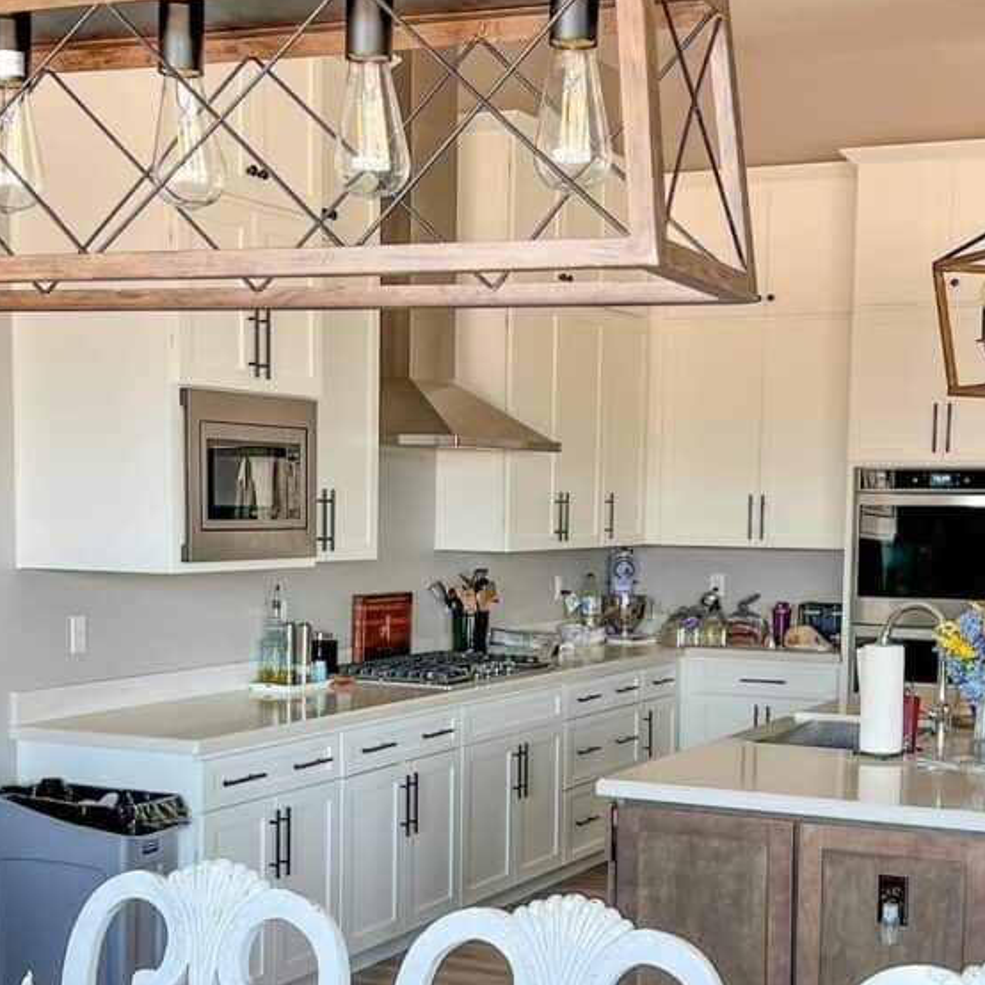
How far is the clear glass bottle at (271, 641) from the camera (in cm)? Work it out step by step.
Opposite edges: (274, 584), (273, 686)
True size: about 34.3 cm
Size in pixels = sqrt((274 - 273)^2 + (686 - 584)^2) = 102 px
Focal length: about 1760 px
Distance from the camera = focal length * true size / size in pixels = 1760 * 34.3 / 102 = 591.8 cm
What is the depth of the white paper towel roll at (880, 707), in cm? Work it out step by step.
Opposite edges: (880, 644), (880, 757)
True size: about 28.1 cm
Size in pixels = 757 - 644 = 113 px
Distance from the camera = focal length * true size / size in pixels = 1760 * 28.1 / 113 = 437.7 cm
